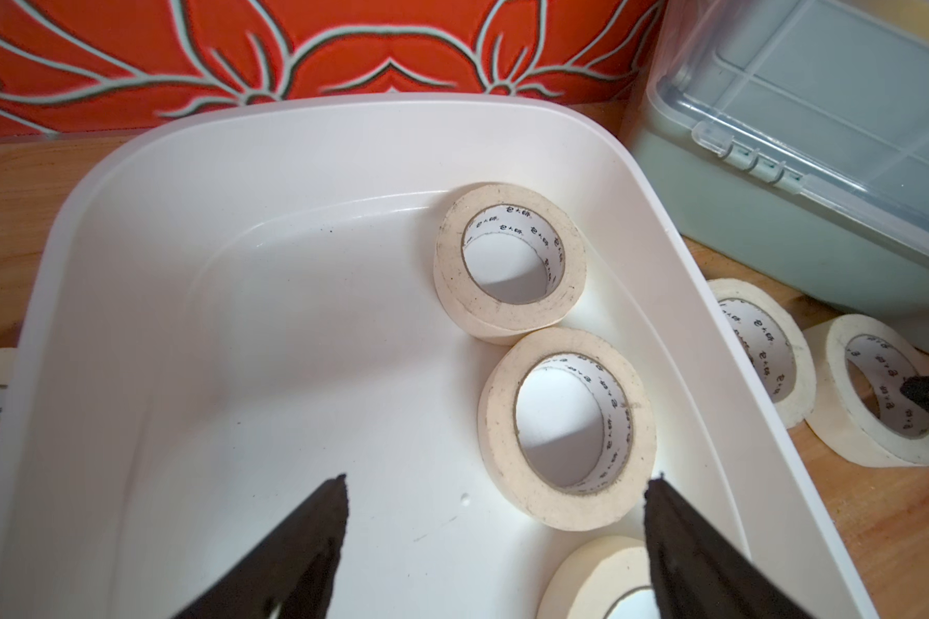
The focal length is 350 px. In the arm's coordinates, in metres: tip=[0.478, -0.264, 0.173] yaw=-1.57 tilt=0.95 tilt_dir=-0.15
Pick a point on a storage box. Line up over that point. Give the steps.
Storage box: pixel (310, 158)
Where the gripper would land: (445, 489)
Error right in the picture ≈ -0.106 m
Error up in the picture ≈ 0.185 m
Picture right, in the arm's axes = (cos(yaw), sin(yaw)) = (cos(-1.57), sin(-1.57)) = (0.001, -1.000)
Picture up, in the arm's axes = (-sin(yaw), cos(yaw)) = (1.000, 0.001)
Move = error right × picture right + error up × picture up = -0.106 × (0.001, -1.000) + 0.185 × (1.000, 0.001) = (0.185, 0.106) m
Goal = tip + move = (0.478, -0.264) + (0.185, 0.106) = (0.663, -0.158) m
Distance to move = √(0.185² + 0.106²) = 0.213 m
Lined up to begin with (within 0.02 m)? 0.213 ≥ 0.02, so no
